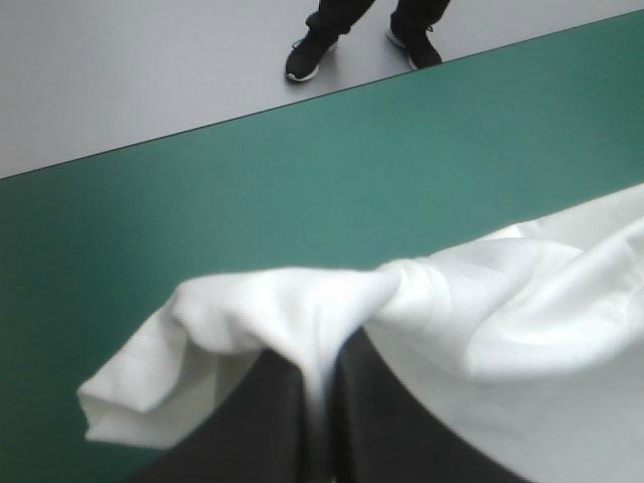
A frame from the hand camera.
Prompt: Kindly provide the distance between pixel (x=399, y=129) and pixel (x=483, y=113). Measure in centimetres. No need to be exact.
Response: 11 cm.

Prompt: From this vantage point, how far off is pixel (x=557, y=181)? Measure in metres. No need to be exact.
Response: 0.53 m.

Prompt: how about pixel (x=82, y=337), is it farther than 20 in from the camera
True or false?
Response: False.

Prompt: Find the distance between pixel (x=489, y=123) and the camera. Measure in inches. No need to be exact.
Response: 22 in.

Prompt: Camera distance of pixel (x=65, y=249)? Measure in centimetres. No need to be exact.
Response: 42 cm.

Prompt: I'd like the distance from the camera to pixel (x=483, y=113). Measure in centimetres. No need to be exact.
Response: 57 cm.

